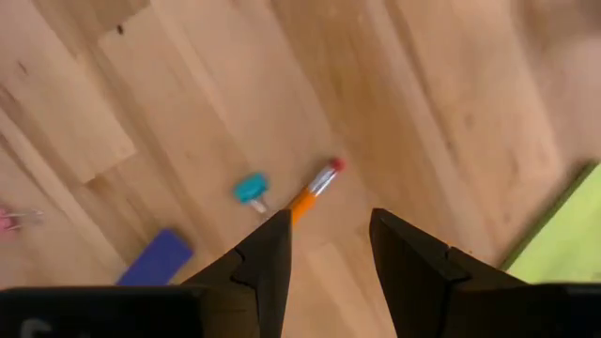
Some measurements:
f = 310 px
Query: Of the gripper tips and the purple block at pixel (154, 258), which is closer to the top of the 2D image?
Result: the gripper tips
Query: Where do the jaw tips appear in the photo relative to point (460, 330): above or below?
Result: above
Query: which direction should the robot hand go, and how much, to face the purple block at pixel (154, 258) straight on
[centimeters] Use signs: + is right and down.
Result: -8.8, 4.1
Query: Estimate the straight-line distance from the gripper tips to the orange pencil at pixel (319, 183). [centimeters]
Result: 4.2
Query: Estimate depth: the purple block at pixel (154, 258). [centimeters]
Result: 15.5
